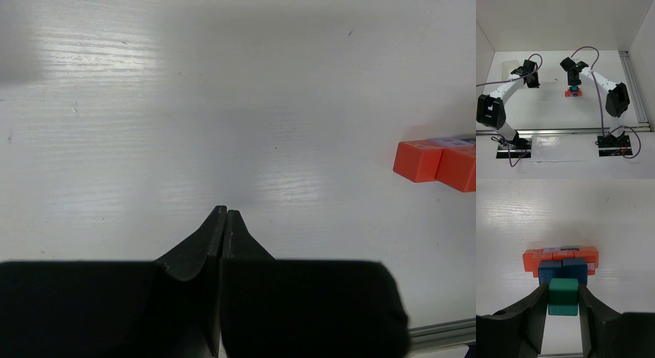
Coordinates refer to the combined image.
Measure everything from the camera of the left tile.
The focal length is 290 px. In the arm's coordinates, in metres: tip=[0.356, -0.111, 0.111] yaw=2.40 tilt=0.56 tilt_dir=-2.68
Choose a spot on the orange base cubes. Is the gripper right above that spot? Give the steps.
Orange base cubes: at (437, 162)
Spot straight below the gripper: (205, 159)
Offset right in the picture ≈ 0.197 m
Offset up in the picture ≈ -0.005 m
Picture right, in the arm's axes = (cos(yaw), sin(yaw)) = (cos(2.40), sin(2.40)) = (-0.737, 0.675)
Picture up, in the arm's axes = (-sin(yaw), cos(yaw)) = (-0.675, -0.737)
Move = offset right × picture right + offset up × picture up = 0.197 × (-0.737, 0.675) + (-0.005) × (-0.675, -0.737) = (-0.142, 0.137) m
New position = tip + move = (0.356, -0.111) + (-0.142, 0.137) = (0.214, 0.026) m
Distance to move = √((-0.142)² + 0.137²) = 0.197 m
Lined up (within 0.02 m)? 0.197 ≥ 0.02, so no
